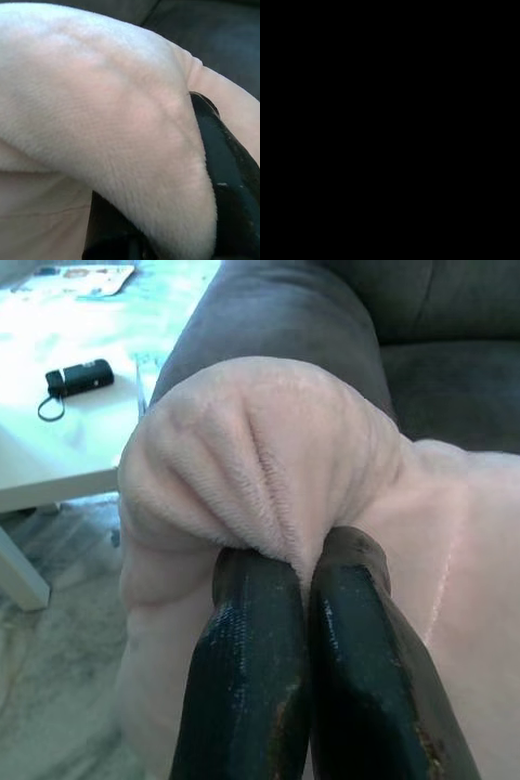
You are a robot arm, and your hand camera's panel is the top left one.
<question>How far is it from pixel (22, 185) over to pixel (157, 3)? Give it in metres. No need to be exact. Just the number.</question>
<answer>0.62</answer>
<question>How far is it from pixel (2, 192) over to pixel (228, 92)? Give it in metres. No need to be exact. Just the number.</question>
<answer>0.09</answer>
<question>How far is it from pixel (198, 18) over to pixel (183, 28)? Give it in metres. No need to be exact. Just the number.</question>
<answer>0.06</answer>
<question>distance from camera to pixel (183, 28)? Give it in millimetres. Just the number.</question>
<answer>545</answer>
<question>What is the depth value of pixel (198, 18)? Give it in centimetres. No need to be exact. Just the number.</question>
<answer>57</answer>
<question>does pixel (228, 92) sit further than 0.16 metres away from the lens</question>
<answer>no</answer>
